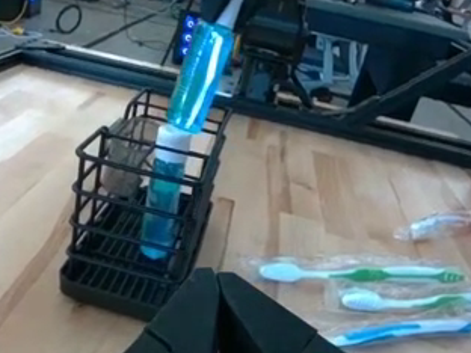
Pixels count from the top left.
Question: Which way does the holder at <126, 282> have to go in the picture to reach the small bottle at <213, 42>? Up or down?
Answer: Up.

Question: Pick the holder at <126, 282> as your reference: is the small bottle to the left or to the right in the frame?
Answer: Right.

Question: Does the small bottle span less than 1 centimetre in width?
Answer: No.

